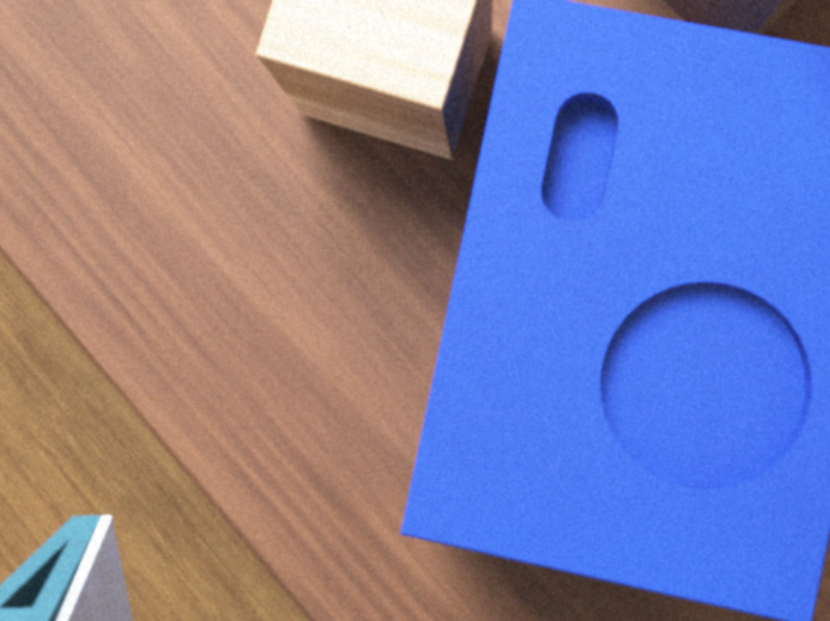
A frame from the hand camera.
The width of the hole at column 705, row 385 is 4cm.
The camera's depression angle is 85°.
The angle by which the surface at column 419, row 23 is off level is 0°.
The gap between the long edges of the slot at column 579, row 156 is 1cm.
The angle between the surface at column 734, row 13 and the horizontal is 90°.
